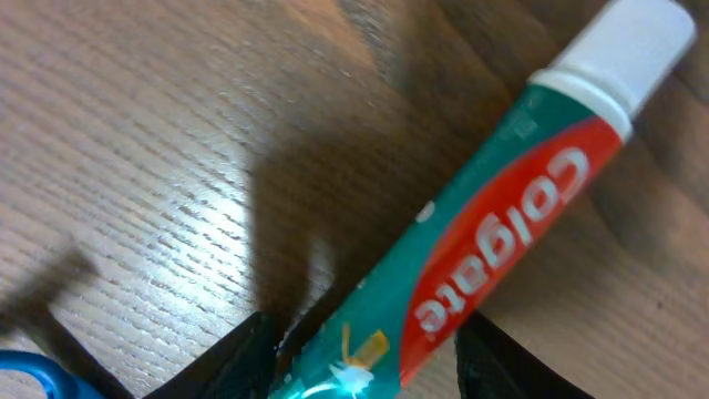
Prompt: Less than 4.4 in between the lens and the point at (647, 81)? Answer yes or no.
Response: Yes.

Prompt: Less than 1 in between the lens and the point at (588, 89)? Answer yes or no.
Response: No.

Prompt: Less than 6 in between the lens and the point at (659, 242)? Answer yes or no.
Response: Yes.

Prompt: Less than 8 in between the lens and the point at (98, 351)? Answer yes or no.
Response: Yes.

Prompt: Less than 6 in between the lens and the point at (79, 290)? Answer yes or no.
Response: Yes.

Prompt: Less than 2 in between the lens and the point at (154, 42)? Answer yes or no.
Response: No.

